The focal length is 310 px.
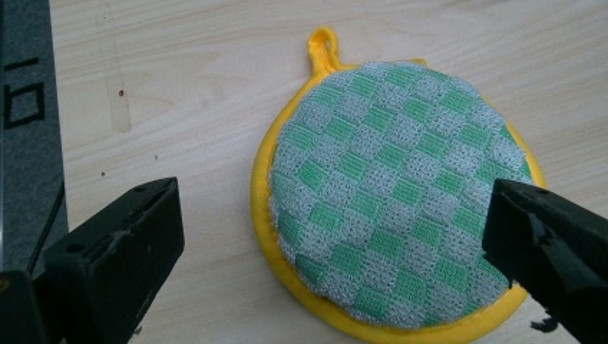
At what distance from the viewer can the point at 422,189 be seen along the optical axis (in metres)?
0.125

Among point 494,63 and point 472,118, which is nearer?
point 472,118

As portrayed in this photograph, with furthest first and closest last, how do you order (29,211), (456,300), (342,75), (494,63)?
(29,211), (494,63), (342,75), (456,300)

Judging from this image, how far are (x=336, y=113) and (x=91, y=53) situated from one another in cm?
14.4

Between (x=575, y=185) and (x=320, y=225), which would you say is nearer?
(x=320, y=225)

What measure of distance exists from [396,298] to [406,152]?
5.8 centimetres

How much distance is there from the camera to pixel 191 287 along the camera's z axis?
140mm

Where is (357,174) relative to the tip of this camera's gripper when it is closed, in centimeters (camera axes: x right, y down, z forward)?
(1.3, -0.7, 1.6)

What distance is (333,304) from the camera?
0.128 metres

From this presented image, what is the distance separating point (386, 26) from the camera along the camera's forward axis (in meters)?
0.172

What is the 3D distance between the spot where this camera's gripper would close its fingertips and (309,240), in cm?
2.3

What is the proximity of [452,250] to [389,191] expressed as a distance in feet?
0.106

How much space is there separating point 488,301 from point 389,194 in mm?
53

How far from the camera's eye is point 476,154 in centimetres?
12.8

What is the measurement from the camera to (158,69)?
0.169 m

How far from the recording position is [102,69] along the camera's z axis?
0.559 feet

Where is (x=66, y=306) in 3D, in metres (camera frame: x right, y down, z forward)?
(-0.043, 0.024, 0.056)

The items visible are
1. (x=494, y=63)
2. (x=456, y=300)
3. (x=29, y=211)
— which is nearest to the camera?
(x=456, y=300)

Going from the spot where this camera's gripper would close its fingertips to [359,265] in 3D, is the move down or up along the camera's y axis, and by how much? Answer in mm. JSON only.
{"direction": "down", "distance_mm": 29}

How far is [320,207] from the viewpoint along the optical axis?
12.6 cm

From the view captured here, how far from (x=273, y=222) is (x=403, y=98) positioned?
0.079 m

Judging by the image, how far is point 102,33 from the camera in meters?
0.176

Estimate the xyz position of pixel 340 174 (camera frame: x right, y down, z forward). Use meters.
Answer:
(0.015, 0.001, 0.130)

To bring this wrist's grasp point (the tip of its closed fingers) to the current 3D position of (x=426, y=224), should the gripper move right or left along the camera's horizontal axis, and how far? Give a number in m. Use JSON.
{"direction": "right", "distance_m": 0.038}

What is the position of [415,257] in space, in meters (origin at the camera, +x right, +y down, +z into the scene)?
(0.042, 0.033, 0.119)

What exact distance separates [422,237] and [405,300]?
0.081 ft

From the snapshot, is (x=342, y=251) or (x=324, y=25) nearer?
(x=342, y=251)
